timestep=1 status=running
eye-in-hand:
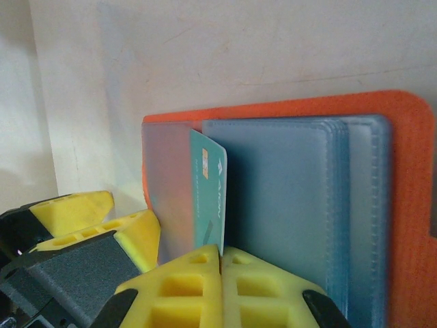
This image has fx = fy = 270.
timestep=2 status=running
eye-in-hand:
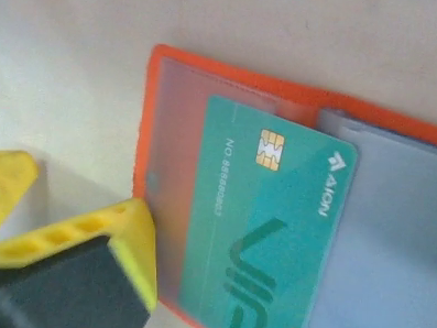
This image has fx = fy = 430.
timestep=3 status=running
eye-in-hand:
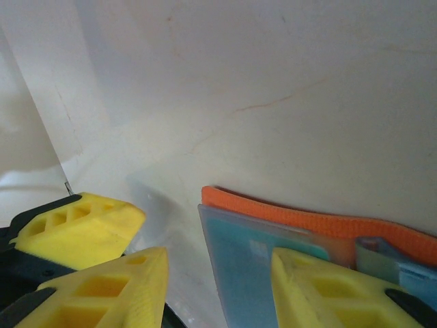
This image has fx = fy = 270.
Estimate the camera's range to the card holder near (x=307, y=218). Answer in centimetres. The camera is 8.6 centimeters from the card holder near (x=307, y=218).
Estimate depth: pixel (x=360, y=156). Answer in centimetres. I'd say 6.8 centimeters.
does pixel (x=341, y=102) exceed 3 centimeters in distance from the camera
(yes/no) Yes
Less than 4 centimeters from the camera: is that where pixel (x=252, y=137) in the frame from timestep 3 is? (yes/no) No
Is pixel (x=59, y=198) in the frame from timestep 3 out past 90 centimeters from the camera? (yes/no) No
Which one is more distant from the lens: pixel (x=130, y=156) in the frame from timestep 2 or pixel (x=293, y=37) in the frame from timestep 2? That would be pixel (x=130, y=156) in the frame from timestep 2.
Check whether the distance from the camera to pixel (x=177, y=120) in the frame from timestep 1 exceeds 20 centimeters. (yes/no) No
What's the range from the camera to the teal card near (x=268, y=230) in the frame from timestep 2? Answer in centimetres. Estimated at 14.3 centimeters.
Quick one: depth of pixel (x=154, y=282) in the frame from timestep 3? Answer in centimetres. The camera is 7.6 centimeters from pixel (x=154, y=282) in the frame from timestep 3.
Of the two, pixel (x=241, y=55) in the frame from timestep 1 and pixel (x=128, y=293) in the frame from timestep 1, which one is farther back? I'd go with pixel (x=241, y=55) in the frame from timestep 1.
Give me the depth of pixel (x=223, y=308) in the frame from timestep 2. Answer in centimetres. Looks like 16.1 centimeters.
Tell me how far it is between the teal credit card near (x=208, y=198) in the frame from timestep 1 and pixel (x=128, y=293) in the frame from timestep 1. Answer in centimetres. Close to 4.6 centimeters.
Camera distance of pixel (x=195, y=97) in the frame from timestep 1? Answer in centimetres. Depth: 12.3 centimeters.
